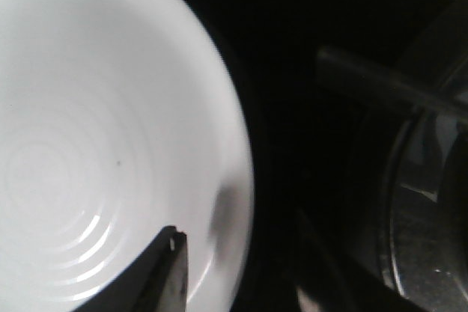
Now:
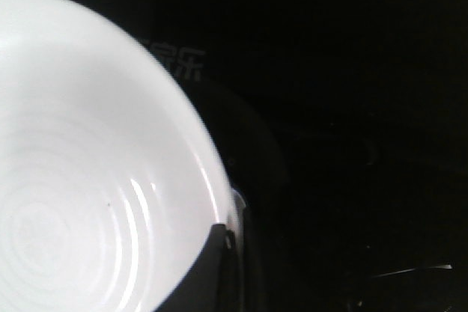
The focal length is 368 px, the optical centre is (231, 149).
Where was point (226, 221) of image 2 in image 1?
moved
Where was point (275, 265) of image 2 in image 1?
on the gripper
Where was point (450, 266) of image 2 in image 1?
out of view
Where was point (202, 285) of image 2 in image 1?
on the gripper
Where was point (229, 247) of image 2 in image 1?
on the gripper
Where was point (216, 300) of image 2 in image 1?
on the gripper
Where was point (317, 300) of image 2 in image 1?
on the gripper
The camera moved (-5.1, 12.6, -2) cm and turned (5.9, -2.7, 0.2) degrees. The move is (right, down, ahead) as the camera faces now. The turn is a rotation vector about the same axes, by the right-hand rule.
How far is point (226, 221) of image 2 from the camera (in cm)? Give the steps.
In image 1: it moved, so can't triangulate
Estimated depth ≈ 11.3 cm
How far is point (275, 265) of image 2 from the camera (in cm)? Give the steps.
In image 1: it moves with the camera, so can't triangulate
Estimated depth ≈ 8.6 cm
